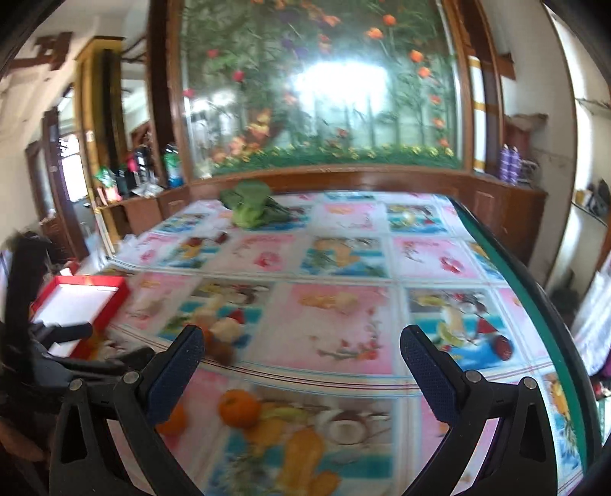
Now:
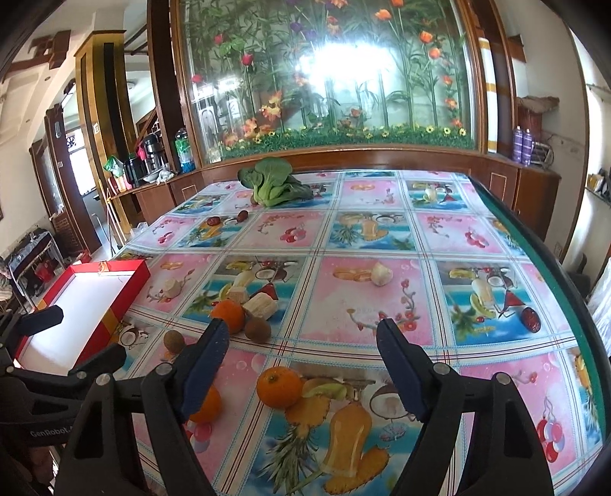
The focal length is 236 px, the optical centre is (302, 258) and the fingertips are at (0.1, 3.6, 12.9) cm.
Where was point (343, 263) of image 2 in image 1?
[312, 290]
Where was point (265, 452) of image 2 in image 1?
[223, 466]
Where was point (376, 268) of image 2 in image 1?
[343, 295]
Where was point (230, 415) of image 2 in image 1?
[194, 430]
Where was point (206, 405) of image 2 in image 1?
[172, 418]
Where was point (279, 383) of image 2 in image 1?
[236, 405]
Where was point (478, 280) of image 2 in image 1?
[449, 307]
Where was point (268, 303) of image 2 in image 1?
[235, 327]
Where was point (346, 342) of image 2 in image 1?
[306, 368]
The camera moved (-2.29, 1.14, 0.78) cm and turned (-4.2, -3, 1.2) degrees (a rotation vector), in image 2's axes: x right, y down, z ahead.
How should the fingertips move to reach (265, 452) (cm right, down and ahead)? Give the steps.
Same point in image 1: (223, 466)
Lens distortion: too large to triangulate
Depth ≈ 12.0 cm
Right of the camera ≈ -2.6 cm
Down from the camera ≈ 13.4 cm
From the fingertips = (right, down, depth) - fingertips = (-2.6, 13.4, 12.0) - (0.1, 3.6, 12.9) = (-2.7, 9.8, -0.9) cm
Is that point where the fingertips would close? no
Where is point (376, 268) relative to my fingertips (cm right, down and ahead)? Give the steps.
Same point in image 1: (343, 295)
Lens distortion: too large to triangulate
Depth ≈ 25.7 cm
Right of the camera ≈ 8.3 cm
Down from the camera ≈ 1.2 cm
From the fingertips = (right, down, depth) - fingertips = (8.3, 1.2, 25.7) - (0.1, 3.6, 12.9) = (8.2, -2.4, 12.8) cm
Is that point where the fingertips would close? no
